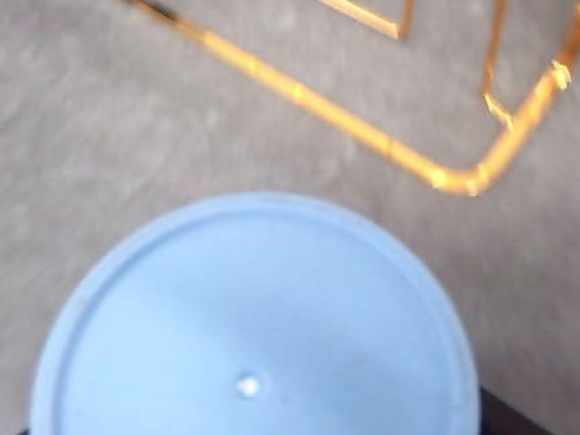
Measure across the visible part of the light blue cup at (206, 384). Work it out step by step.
Real size ≈ 5.9 cm
Endpoints: (36, 384), (476, 384)
Size in the image = 476 - 36 = 440 px
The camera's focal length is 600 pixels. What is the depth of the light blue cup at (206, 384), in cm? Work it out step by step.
Depth = focal length * real size / size in the image = 600 * 5.9 / 440 = 8.0 cm
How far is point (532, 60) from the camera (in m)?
0.217
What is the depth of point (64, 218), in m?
0.216
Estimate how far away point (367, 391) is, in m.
0.080
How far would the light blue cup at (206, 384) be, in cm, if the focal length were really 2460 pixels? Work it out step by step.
Depth = focal length * real size / size in the image = 2460 * 5.9 / 440 = 33.0 cm
